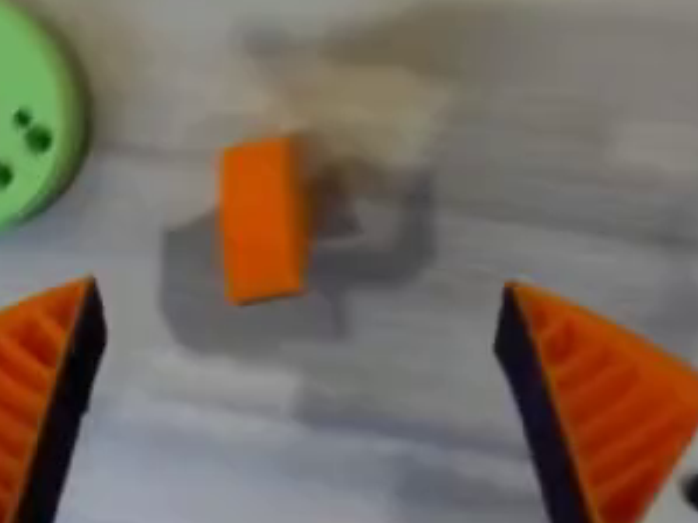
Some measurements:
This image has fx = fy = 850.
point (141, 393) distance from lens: 13 in.
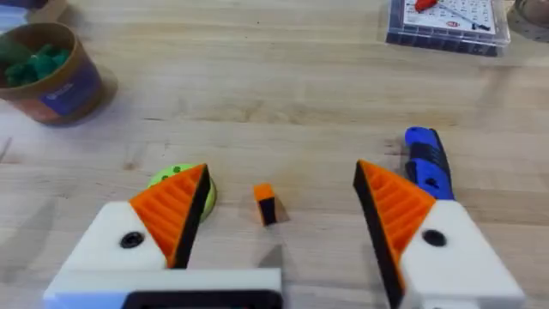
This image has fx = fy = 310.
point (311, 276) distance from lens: 14 in.
